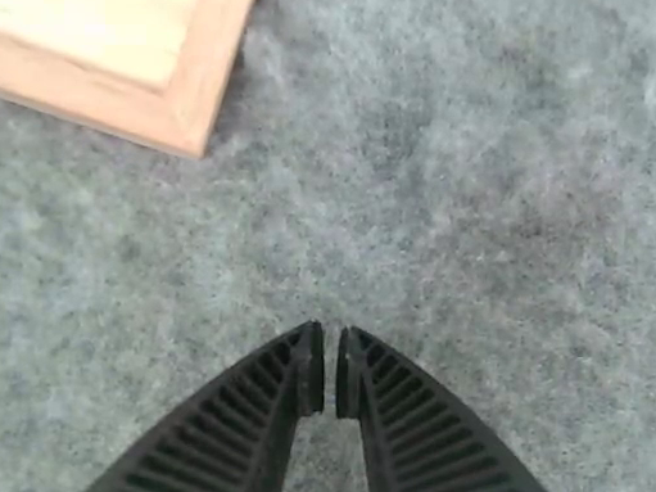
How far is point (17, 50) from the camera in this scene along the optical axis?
0.396ft

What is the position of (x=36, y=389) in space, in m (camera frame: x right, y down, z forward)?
(-0.061, 0.030, 0.125)

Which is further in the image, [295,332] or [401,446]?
[295,332]

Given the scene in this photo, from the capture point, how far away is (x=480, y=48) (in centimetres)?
14.7

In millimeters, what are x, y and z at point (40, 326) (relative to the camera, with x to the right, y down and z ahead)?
(-61, 17, 126)

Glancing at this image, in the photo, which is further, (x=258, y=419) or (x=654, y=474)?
(x=654, y=474)

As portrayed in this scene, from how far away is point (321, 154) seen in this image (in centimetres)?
13.8

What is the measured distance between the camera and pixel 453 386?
14.5 cm

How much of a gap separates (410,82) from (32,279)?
0.096m

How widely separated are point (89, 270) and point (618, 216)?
13.2 centimetres

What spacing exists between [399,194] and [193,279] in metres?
0.053

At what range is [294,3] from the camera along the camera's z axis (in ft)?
0.452

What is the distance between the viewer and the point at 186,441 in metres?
0.093

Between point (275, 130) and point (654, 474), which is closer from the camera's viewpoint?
point (275, 130)

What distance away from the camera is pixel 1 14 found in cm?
12.1

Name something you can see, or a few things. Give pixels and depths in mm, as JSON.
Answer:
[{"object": "square wooden tray", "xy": [184, 111], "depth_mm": 127}]

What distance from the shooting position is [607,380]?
0.505 feet

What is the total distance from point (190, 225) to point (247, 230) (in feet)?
0.041
